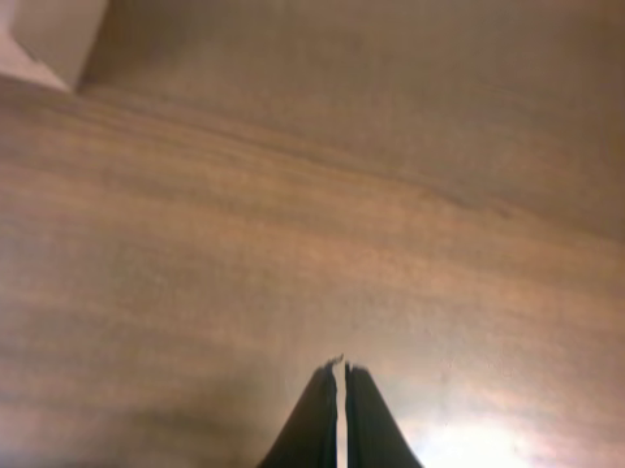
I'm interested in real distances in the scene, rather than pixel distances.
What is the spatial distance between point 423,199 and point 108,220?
0.30 meters

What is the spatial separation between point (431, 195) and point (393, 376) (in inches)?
7.25

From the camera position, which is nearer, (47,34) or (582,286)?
(47,34)

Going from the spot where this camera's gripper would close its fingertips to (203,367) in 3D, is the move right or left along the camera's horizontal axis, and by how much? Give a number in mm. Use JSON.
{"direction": "left", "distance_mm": 104}

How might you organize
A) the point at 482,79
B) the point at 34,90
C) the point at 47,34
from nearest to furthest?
the point at 47,34 → the point at 34,90 → the point at 482,79

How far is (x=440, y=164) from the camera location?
0.43m

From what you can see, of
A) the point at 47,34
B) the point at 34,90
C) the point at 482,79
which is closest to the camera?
the point at 47,34

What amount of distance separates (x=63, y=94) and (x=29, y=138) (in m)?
0.05

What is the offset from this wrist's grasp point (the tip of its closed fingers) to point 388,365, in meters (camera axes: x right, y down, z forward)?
(0.066, 0.092, 0.305)

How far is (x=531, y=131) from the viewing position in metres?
0.45

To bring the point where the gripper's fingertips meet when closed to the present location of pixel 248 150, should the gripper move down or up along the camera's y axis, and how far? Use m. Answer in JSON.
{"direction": "up", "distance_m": 0.117}

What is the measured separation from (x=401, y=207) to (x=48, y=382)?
356 millimetres

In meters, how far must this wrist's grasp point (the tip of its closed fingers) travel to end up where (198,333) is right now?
0.32

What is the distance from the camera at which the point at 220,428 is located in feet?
1.25

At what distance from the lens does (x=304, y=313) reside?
402 millimetres

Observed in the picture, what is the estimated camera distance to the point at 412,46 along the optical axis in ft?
1.49

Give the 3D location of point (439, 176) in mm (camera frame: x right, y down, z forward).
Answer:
(133, -61, 433)

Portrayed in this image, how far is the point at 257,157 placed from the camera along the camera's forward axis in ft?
1.38

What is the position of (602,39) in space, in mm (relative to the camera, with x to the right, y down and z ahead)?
(347, -233, 476)

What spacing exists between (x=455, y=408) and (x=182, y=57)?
17.26 inches

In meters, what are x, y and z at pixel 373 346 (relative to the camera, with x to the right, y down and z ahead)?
(0.059, 0.108, 0.401)

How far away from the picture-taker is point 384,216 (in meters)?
0.42

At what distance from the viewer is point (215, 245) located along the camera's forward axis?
40.6 cm

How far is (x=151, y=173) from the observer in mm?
412

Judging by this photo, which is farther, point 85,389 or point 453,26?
point 453,26

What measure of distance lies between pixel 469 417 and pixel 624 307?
0.687 feet
